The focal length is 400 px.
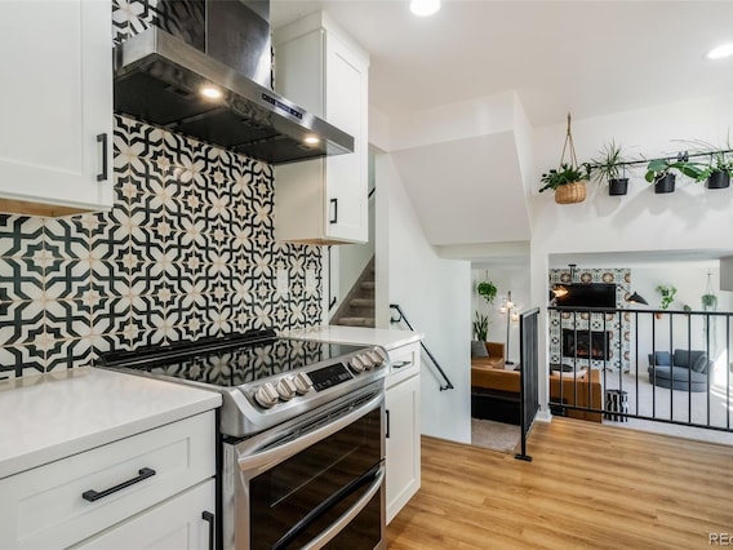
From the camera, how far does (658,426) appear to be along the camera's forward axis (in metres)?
6.09

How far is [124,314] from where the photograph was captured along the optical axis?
61.0 inches

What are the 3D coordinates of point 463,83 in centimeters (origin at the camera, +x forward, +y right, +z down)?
(281, 69, -135)

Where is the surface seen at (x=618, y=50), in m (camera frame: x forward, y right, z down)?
(2.39, 1.53, -1.36)

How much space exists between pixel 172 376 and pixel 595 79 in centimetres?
315

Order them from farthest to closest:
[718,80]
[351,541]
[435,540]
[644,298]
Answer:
[644,298] > [718,80] > [435,540] > [351,541]

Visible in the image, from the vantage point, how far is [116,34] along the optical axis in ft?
5.00

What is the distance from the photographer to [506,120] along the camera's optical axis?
2.95 meters

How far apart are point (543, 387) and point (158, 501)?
3440 millimetres

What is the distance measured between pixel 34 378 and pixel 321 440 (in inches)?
36.3

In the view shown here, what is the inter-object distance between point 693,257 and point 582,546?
409 centimetres

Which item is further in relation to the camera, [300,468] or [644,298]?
[644,298]

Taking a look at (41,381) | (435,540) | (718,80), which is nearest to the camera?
(41,381)

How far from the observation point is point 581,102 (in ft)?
10.3

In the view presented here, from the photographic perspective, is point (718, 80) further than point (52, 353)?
Yes

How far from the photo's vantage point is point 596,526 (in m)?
2.00

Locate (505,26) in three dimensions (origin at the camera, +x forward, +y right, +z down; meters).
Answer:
(2.15, 0.75, -1.35)

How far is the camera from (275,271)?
221 centimetres

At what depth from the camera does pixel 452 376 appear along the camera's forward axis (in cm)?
472

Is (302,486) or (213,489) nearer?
(213,489)

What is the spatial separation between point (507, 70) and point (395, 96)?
823 millimetres

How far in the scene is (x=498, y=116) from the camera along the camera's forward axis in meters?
2.98

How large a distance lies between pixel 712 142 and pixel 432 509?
344 centimetres
